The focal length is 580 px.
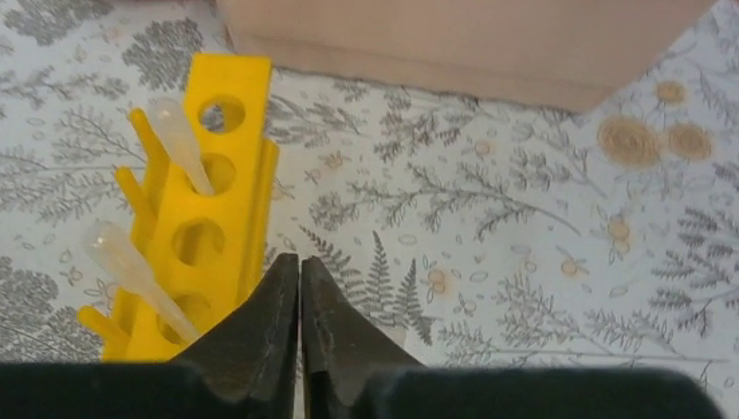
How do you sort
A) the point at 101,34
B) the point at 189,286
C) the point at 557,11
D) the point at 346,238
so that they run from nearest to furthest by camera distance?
the point at 189,286 → the point at 557,11 → the point at 346,238 → the point at 101,34

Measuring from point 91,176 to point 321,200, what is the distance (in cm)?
14.1

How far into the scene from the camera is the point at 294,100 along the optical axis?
0.38m

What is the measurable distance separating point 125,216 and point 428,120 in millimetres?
200

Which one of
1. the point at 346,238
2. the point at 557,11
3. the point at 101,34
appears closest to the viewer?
the point at 557,11

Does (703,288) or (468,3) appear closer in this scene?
(468,3)

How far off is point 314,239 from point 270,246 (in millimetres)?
26

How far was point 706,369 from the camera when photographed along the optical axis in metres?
0.34

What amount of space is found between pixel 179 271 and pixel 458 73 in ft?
0.71

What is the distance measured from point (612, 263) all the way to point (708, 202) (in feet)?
0.27

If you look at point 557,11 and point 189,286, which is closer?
point 189,286

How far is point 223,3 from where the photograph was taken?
327 millimetres

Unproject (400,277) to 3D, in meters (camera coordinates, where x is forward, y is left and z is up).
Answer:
(0.336, -0.017, -0.039)

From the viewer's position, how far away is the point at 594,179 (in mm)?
381

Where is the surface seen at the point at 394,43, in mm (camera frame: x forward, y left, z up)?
(340, -14, 96)

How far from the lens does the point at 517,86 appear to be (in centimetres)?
37.2

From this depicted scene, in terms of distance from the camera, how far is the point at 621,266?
0.36 m

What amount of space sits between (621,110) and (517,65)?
10.2cm

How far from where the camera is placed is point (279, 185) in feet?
1.15

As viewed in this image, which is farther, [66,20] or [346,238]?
[66,20]

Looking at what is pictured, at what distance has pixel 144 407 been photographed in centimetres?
3.1

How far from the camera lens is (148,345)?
0.704ft

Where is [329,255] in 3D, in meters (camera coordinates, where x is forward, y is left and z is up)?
(0.337, 0.024, -0.027)
